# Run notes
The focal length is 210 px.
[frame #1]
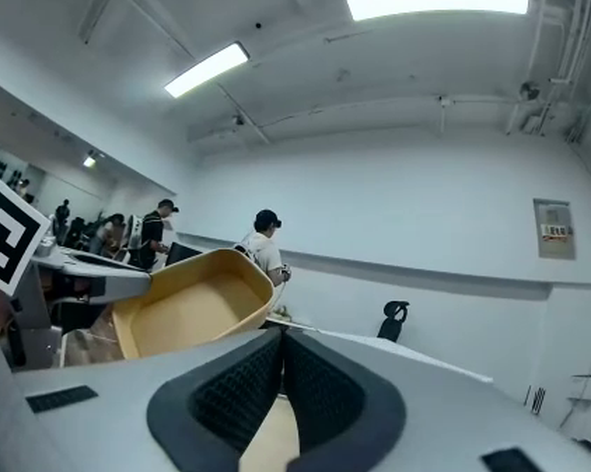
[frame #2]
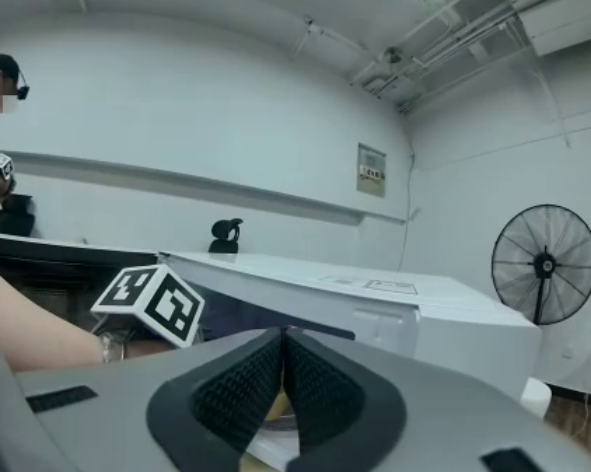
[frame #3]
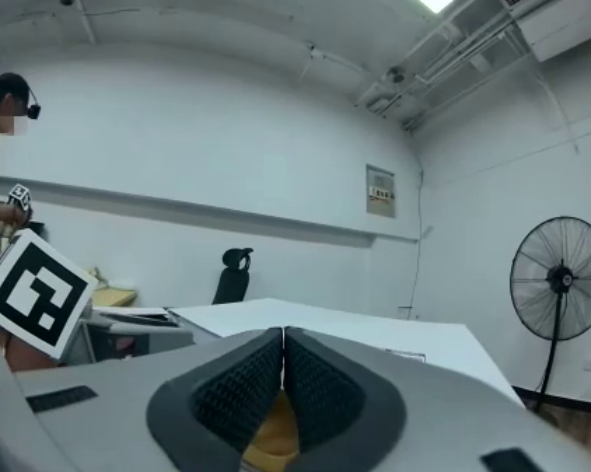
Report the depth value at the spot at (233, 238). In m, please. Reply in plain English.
Roughly 1.75 metres from the viewpoint.

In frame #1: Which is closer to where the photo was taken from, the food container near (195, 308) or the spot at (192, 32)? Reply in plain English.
The food container near (195, 308) is closer to the camera.

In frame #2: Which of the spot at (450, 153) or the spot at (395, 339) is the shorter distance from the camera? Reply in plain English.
The nearer one is the spot at (395, 339).

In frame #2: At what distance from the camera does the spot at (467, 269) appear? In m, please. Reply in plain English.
Its depth is about 1.83 metres.

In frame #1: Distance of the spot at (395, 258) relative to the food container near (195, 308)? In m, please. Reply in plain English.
My estimate is 1.90 metres.

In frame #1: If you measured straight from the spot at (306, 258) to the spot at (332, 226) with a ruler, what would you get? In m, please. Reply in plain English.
Around 0.48 metres.

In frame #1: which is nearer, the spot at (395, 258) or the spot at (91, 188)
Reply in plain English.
Should be the spot at (395, 258).

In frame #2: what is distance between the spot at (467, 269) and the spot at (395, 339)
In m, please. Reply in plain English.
Estimated: 2.39 metres.

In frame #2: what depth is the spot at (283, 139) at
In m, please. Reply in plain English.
Around 1.79 metres.

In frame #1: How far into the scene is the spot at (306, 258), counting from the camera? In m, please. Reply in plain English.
It's about 2.37 metres away.

